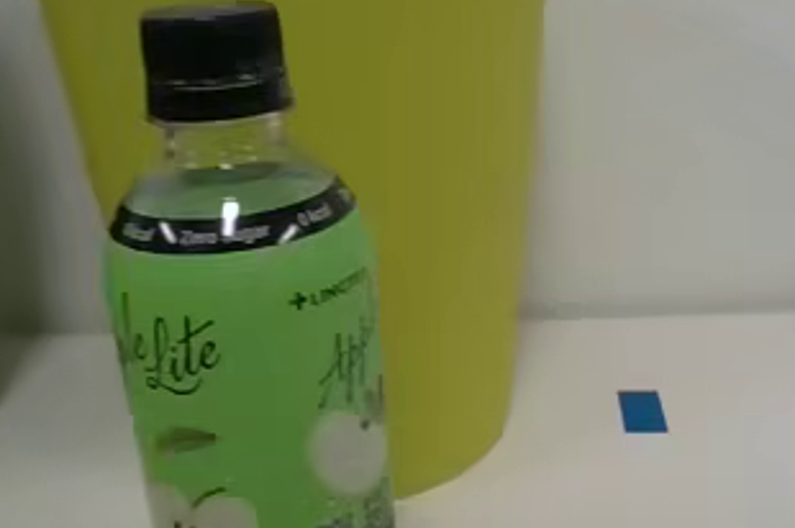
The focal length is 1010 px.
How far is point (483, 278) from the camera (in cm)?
39.8
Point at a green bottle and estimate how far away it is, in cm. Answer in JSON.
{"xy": [242, 308], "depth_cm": 21.2}
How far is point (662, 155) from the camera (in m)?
0.53
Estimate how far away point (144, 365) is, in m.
0.22
